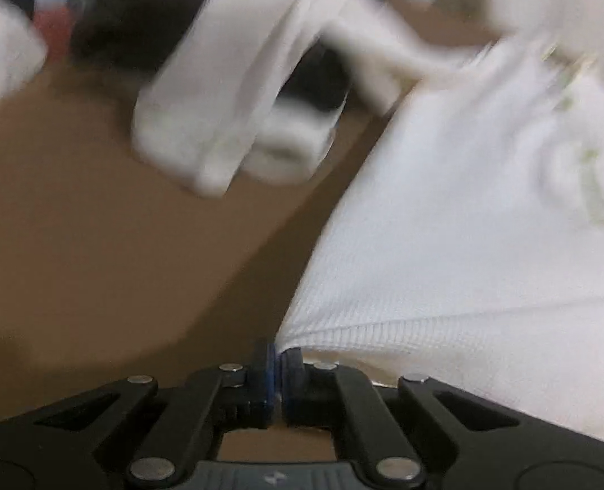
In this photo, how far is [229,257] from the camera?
0.987 ft

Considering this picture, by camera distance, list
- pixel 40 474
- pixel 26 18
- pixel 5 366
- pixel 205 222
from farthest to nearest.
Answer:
1. pixel 26 18
2. pixel 205 222
3. pixel 5 366
4. pixel 40 474

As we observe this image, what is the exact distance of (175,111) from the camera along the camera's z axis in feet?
1.149

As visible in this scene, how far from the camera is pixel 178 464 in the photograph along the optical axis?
0.198 ft

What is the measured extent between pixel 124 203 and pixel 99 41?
214mm

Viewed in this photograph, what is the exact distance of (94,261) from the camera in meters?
0.287

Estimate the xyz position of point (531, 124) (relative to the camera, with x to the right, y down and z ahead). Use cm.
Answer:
(27.6, -14.6, 43.5)

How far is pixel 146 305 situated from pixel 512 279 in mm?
262

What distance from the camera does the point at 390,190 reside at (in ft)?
1.109

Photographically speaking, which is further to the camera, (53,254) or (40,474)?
(53,254)

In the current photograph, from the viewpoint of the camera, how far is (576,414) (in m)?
0.219

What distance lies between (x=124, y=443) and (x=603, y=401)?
0.974 ft

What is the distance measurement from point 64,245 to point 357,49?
29.4 centimetres

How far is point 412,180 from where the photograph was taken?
34.9 centimetres

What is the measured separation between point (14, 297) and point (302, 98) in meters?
0.290

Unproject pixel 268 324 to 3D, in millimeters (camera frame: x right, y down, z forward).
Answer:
(-22, 51, 265)

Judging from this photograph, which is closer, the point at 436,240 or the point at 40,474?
the point at 40,474

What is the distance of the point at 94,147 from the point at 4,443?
38.3 centimetres

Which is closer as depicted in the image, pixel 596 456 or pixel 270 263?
pixel 596 456

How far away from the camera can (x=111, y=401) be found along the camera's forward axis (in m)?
0.080

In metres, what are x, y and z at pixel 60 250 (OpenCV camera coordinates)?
(-0.188, 0.002, 0.292)

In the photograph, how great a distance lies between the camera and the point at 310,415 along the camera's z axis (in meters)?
0.103

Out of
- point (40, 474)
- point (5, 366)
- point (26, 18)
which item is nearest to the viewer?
point (40, 474)
